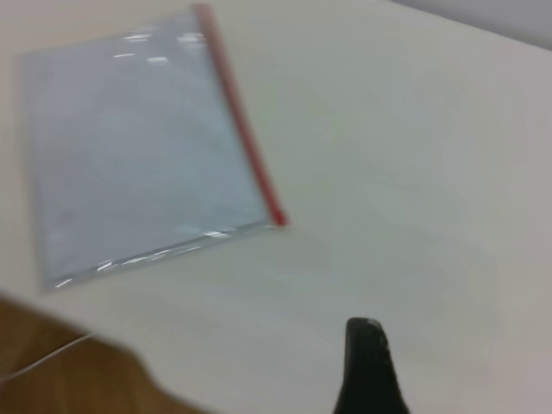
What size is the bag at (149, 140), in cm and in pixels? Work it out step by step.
Physical size ≈ 24.1 cm
Endpoints: (30, 175), (244, 114)
Size in the image = √((244 − 30)² + (175 − 114)²) = 223 px
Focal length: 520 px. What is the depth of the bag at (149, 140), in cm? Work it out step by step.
Depth = focal length × physical size / size in the image = 520 × 24.1 / 223 = 56.2 cm
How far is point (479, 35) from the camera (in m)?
0.714
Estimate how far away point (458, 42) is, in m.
0.705
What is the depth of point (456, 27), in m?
0.722
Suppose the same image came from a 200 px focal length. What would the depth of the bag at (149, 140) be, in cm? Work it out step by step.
Depth = focal length × physical size / size in the image = 200 × 24.1 / 223 = 21.6 cm
